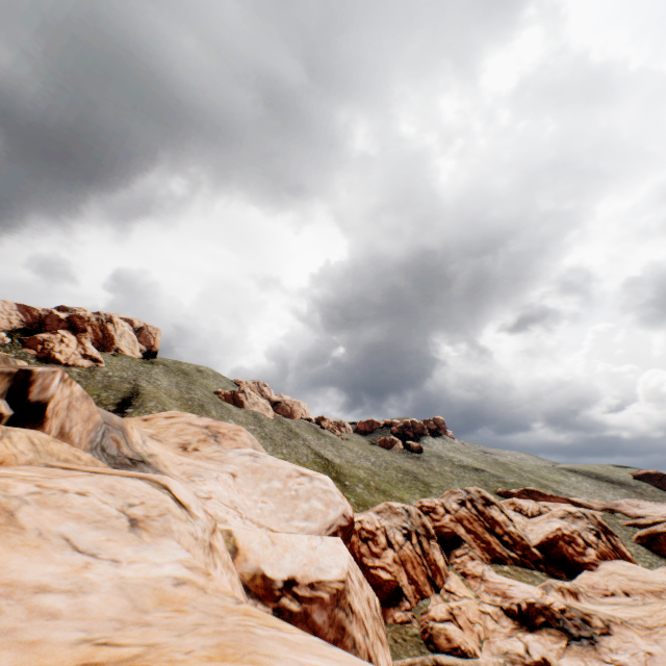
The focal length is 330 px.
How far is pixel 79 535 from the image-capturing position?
5.29m

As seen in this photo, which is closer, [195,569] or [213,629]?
[213,629]

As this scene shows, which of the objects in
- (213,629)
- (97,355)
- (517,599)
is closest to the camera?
(213,629)

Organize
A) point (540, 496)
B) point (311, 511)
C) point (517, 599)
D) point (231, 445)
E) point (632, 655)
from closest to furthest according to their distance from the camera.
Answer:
point (311, 511)
point (231, 445)
point (632, 655)
point (517, 599)
point (540, 496)

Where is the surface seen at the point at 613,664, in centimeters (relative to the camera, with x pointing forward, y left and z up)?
(2539, -2138, -2527)

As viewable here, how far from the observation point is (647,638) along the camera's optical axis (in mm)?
27000

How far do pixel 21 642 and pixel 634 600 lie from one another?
5235cm

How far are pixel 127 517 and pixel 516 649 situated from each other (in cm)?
3512

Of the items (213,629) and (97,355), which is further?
(97,355)

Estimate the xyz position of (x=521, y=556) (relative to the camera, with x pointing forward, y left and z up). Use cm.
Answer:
(4288, -2432, -2874)

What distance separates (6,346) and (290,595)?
8962cm

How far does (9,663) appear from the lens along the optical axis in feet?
8.47

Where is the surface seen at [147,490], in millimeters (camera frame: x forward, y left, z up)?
(7789, 4345, -3688)

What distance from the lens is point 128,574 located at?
15.4ft

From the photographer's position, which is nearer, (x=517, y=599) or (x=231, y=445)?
(x=231, y=445)

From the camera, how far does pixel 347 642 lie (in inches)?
379

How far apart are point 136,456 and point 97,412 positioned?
10.0 ft

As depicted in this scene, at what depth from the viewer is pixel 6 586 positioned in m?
3.85

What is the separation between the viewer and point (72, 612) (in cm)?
370

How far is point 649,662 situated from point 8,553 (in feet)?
134

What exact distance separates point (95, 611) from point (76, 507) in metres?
2.94

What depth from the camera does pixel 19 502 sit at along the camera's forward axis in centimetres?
553

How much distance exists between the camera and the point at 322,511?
1730 centimetres
